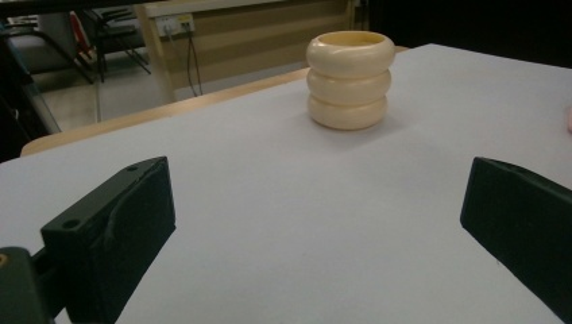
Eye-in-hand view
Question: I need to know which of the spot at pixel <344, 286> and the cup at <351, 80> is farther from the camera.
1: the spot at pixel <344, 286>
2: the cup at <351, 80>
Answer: 2

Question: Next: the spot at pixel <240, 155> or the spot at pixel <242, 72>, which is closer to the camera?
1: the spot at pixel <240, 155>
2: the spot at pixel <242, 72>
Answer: 1

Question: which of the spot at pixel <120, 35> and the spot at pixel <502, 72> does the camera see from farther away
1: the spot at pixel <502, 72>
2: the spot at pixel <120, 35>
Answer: 2

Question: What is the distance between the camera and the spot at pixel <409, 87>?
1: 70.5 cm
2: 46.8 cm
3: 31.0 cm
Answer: 2

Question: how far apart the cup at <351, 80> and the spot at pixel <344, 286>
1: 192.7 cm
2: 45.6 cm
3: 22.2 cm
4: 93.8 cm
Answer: 3

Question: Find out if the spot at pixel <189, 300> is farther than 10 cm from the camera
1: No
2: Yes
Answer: 2

